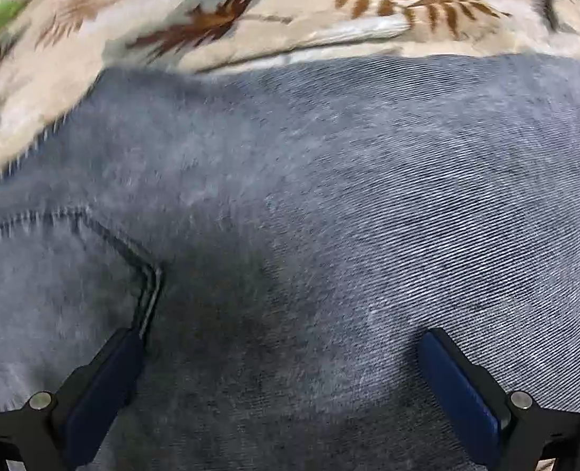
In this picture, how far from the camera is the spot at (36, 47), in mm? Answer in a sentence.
In camera coordinates, the spot at (36, 47) has a depth of 249 mm.
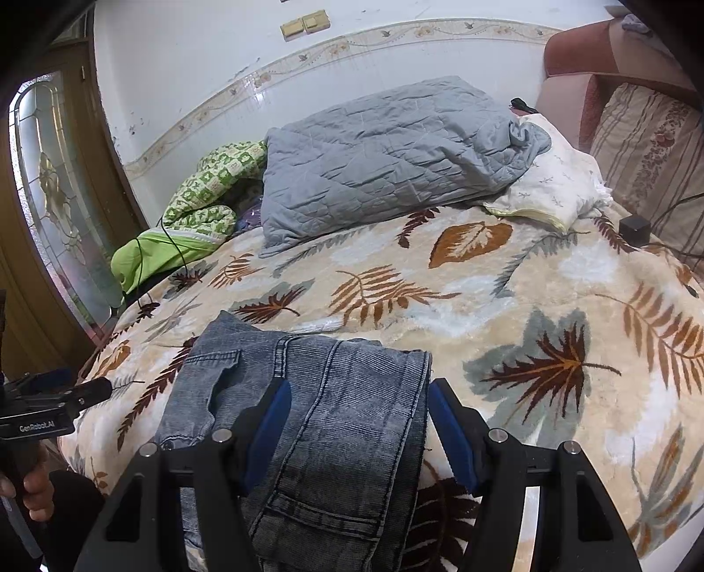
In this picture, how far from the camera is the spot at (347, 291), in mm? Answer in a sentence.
In camera coordinates, the spot at (347, 291) has a depth of 365 mm.
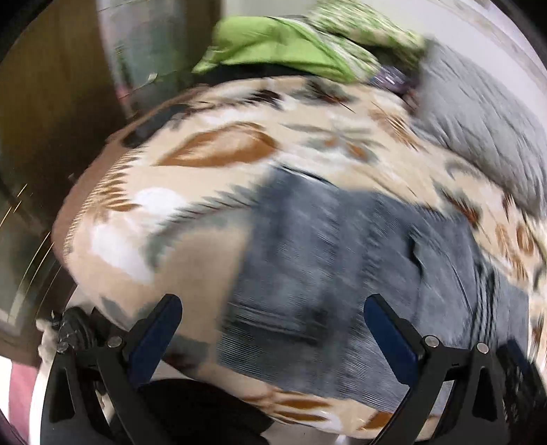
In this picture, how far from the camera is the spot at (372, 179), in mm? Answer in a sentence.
In camera coordinates, the spot at (372, 179) has a depth of 257 mm.
